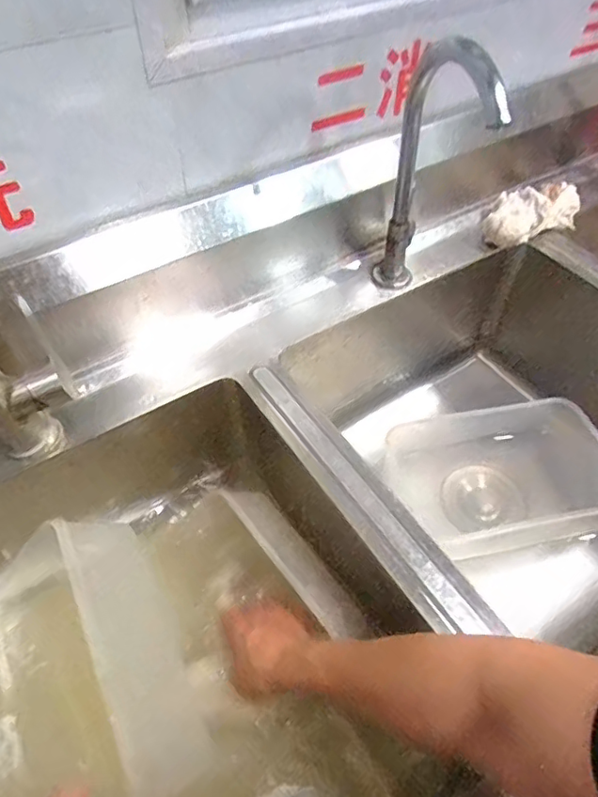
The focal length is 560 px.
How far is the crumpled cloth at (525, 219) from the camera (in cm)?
75.0
